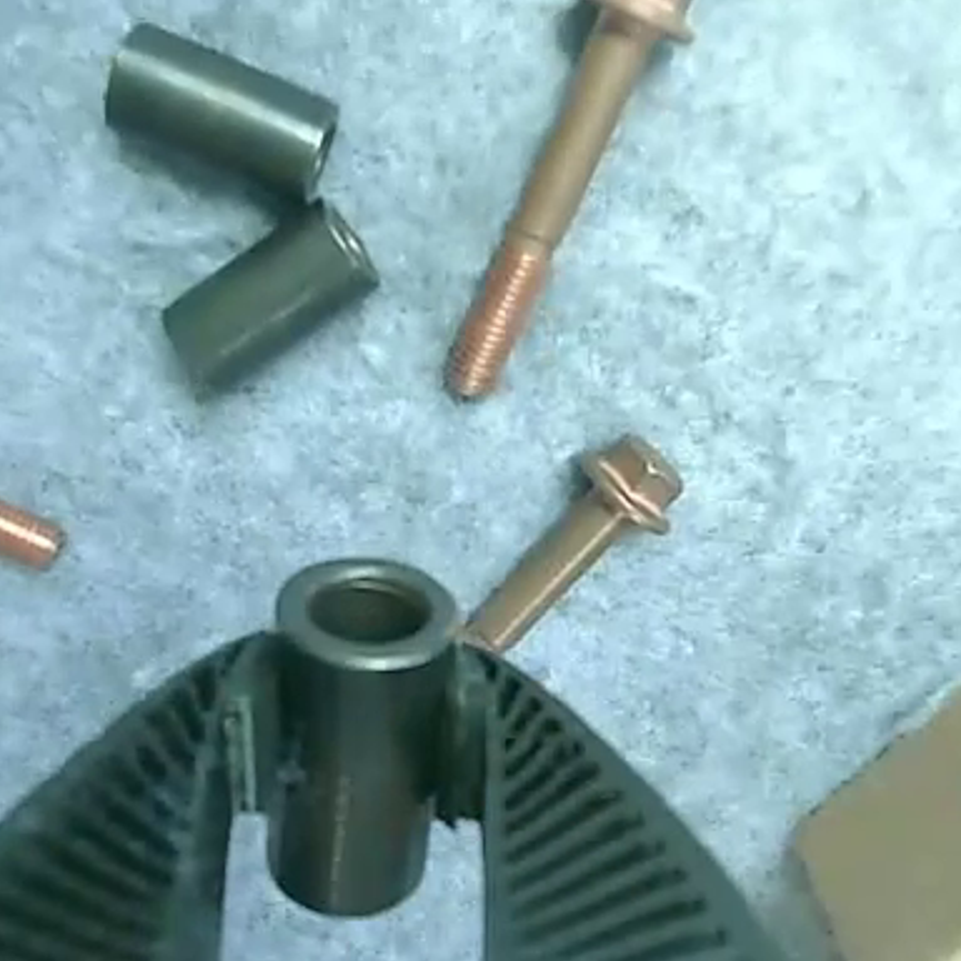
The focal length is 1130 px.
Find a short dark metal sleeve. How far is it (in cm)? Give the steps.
Location: (176, 91)
Edges: (110, 66), (327, 152)
Size in pixels = √((327 - 110)² + (152 - 66)²) = 233 px
Physical size ≈ 3.6 cm
Distance from the camera = focal length × physical size / size in pixels = 1130 × 3.6 / 233 = 17.5 cm
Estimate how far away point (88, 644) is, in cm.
22.2
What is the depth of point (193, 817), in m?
0.10
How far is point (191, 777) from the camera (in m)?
0.10
